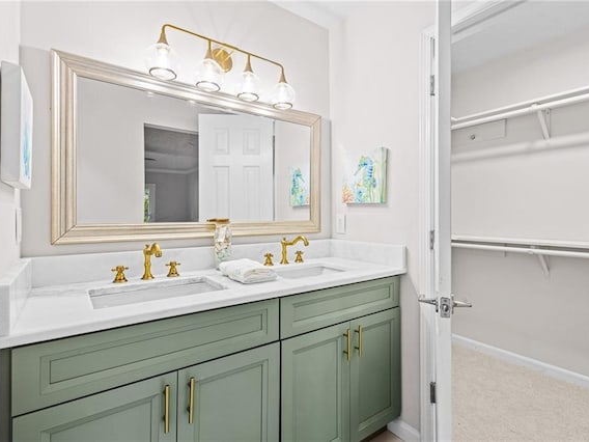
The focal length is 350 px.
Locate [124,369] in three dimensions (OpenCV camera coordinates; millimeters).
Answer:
(-506, 445, 1041)

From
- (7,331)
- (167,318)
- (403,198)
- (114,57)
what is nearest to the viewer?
(7,331)

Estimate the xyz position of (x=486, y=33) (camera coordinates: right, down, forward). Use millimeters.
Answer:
(1396, -1358, 2476)

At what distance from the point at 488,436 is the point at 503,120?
2.27m

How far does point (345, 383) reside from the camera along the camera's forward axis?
161cm

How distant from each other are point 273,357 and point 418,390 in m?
0.90

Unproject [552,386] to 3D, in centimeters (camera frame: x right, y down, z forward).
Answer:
(181, 116, 239)

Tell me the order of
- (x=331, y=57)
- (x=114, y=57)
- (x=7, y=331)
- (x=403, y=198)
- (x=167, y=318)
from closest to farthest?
(x=7, y=331), (x=167, y=318), (x=114, y=57), (x=403, y=198), (x=331, y=57)

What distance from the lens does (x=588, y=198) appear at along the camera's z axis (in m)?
2.30

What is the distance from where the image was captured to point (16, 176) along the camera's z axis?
0.97m

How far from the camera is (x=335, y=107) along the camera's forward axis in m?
2.32

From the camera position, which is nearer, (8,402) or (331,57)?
(8,402)

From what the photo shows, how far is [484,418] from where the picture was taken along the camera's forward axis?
6.66 feet

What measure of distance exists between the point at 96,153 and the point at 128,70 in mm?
414

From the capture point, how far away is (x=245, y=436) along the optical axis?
128 cm

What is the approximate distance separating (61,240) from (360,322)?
137cm

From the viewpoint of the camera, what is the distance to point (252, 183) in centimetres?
204

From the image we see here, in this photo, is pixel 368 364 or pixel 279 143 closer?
pixel 368 364

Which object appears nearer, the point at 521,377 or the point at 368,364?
the point at 368,364

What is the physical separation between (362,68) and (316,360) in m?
1.69

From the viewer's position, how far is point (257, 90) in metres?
1.98

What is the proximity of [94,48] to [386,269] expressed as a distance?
5.65 ft

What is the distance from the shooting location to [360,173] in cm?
209
